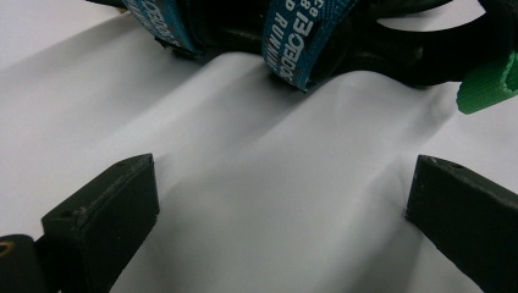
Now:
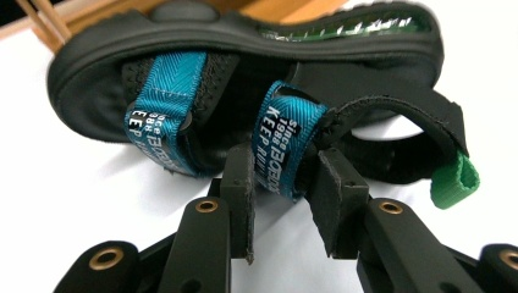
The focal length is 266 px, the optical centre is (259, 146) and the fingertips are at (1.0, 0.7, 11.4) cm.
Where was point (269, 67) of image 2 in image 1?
out of view
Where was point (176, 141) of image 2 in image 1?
out of view
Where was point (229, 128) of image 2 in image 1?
out of view
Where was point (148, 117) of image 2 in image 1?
out of view
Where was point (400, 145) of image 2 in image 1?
[432, 40]
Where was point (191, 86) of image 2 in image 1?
out of view
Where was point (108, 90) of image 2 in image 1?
out of view
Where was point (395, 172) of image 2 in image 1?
[420, 70]
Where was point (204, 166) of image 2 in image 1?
[204, 42]
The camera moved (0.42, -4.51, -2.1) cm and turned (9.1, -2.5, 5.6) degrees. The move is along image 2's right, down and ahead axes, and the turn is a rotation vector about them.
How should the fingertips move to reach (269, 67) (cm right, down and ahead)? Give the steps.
Same point in image 1: out of view, so can't triangulate
Estimated depth ≈ 12.4 cm
Right of the camera = (x - centre x) * depth / focal length = (269 - 259) * 12.4 / 266 = 0.5 cm
Down from the camera = (y - centre y) * depth / focal length = (67 - 146) * 12.4 / 266 = -3.7 cm
From the fingertips = (right, down, depth) - fingertips = (0.5, -3.7, 12.4) - (1.0, 0.7, 11.4) = (-0.5, -4.4, 1.0) cm
Is that point where the fingertips would close? no
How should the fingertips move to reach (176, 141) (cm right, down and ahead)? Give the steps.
Same point in image 1: out of view, so can't triangulate
Estimated depth ≈ 12.1 cm
Right of the camera = (x - centre x) * depth / focal length = (176 - 259) * 12.1 / 266 = -3.8 cm
Down from the camera = (y - centre y) * depth / focal length = (141 - 146) * 12.1 / 266 = -0.2 cm
From the fingertips = (right, down, depth) - fingertips = (-3.8, -0.2, 12.1) - (1.0, 0.7, 11.4) = (-4.8, -0.9, 0.7) cm
Is that point where the fingertips would close? maybe
